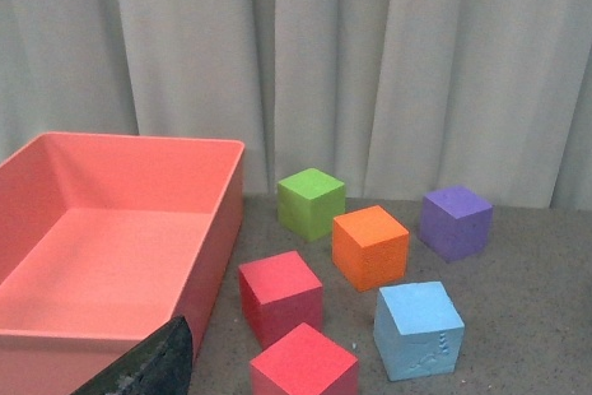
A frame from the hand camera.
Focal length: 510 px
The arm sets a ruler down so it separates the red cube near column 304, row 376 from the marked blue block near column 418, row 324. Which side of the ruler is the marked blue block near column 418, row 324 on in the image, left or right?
right
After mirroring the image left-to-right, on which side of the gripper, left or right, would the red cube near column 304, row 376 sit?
right
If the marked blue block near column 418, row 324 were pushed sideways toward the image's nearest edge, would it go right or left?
right
